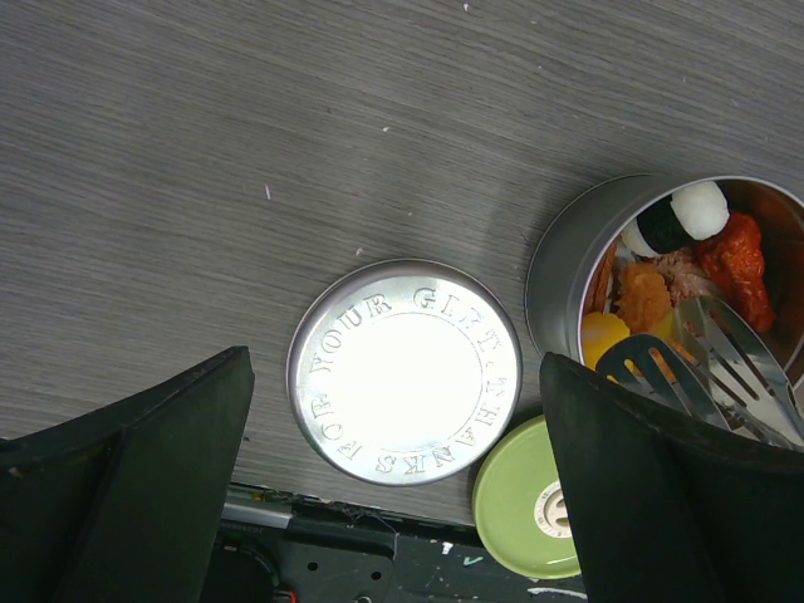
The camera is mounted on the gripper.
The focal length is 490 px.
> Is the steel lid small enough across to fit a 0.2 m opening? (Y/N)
Y
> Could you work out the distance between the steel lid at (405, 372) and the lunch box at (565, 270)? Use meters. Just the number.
0.100
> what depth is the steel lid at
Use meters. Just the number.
0.270
